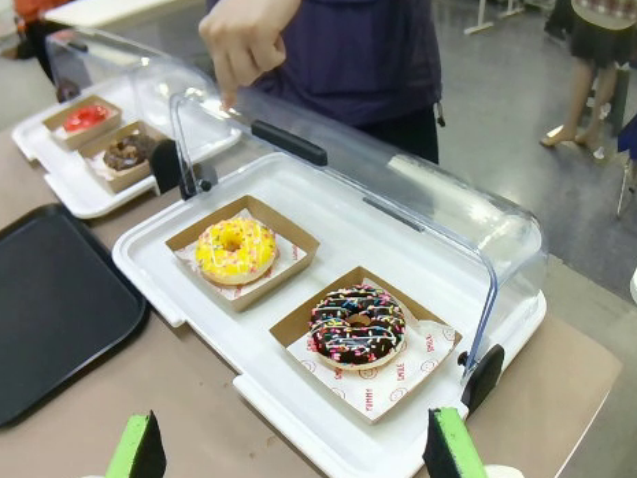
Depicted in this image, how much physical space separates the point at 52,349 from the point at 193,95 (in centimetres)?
33.3

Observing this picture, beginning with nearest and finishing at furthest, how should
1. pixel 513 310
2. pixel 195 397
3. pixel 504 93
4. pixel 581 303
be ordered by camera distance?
pixel 513 310, pixel 195 397, pixel 581 303, pixel 504 93

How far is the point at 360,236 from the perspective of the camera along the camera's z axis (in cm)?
61.7

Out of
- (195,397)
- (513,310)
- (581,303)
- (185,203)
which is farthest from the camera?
(581,303)

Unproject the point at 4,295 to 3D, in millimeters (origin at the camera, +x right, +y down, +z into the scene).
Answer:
(-425, 70, 574)

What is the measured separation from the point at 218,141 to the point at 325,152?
277 millimetres

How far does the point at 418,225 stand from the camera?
1.214ft

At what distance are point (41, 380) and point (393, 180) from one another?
42.7 centimetres

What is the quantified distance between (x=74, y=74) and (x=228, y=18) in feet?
2.235

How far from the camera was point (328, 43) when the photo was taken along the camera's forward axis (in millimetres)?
742

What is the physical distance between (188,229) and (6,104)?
3539 millimetres

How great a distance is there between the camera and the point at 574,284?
172.0 centimetres

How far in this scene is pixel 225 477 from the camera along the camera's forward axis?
396mm

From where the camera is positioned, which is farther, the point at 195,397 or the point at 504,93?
the point at 504,93

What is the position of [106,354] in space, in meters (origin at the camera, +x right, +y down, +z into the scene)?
(-0.234, 0.124, 0.500)

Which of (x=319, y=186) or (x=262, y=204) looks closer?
(x=262, y=204)

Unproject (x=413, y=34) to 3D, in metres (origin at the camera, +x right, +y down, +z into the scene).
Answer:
(0.149, -0.327, 0.736)

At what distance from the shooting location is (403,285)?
54.9 cm

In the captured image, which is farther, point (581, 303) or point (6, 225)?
point (581, 303)

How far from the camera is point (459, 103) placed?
283.5 cm

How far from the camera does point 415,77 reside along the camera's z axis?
0.779m

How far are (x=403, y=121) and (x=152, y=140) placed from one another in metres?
0.422

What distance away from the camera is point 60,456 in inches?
16.01
